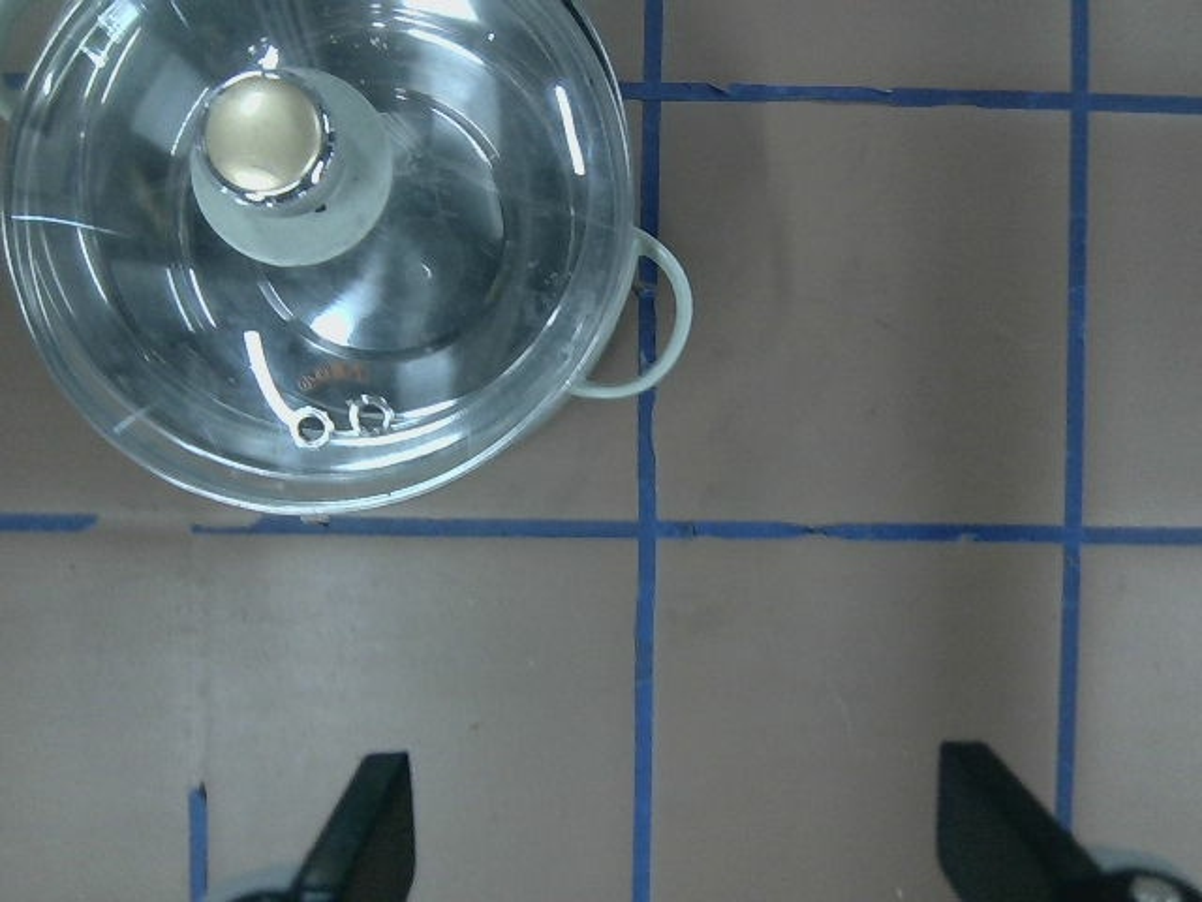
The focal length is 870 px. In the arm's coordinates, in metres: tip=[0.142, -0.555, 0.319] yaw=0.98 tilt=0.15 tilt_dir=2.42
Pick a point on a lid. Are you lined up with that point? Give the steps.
Lid: pixel (320, 235)
Going straight down, the gripper lands at: (619, 575)
Gap right in the picture ≈ -0.105 m
Gap up in the picture ≈ 0.140 m
Picture right, in the arm's axes = (cos(yaw), sin(yaw)) = (cos(0.98), sin(0.98)) = (0.557, 0.830)
Picture up, in the arm's axes = (-sin(yaw), cos(yaw)) = (-0.830, 0.557)
Move = gap right × picture right + gap up × picture up = -0.105 × (0.557, 0.830) + 0.140 × (-0.830, 0.557) = (-0.175, -0.009) m
Goal = tip + move = (0.142, -0.555) + (-0.175, -0.009) = (-0.033, -0.564) m
Distance to move = √((-0.175)² + (-0.009)²) = 0.175 m
Lined up (within 0.02 m)? 0.175 ≥ 0.02, so no
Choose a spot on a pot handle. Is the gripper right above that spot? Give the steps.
Pot handle: pixel (648, 248)
Going straight down, the gripper lands at: (619, 575)
Gap right in the picture ≈ 0.013 m
Gap up in the picture ≈ 0.149 m
Picture right, in the arm's axes = (cos(yaw), sin(yaw)) = (cos(0.98), sin(0.98)) = (0.557, 0.830)
Picture up, in the arm's axes = (-sin(yaw), cos(yaw)) = (-0.830, 0.557)
Move = gap right × picture right + gap up × picture up = 0.013 × (0.557, 0.830) + 0.149 × (-0.830, 0.557) = (-0.116, 0.094) m
Goal = tip + move = (0.142, -0.555) + (-0.116, 0.094) = (0.026, -0.461) m
Distance to move = √((-0.116)² + 0.094²) = 0.149 m
Lined up (within 0.02 m)? 0.149 ≥ 0.02, so no
